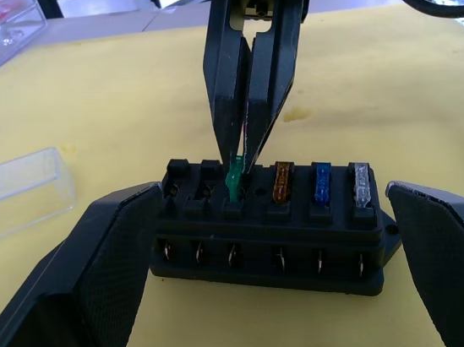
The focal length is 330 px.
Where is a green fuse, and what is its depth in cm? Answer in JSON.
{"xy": [232, 179], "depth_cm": 12.7}
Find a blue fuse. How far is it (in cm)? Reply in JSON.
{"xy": [323, 166], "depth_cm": 13.7}
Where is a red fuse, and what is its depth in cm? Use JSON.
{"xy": [281, 191], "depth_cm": 12.8}
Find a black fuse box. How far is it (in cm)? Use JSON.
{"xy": [334, 246], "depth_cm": 11.8}
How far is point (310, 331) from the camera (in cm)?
11.9
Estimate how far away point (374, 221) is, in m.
0.116
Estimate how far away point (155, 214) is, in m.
0.103
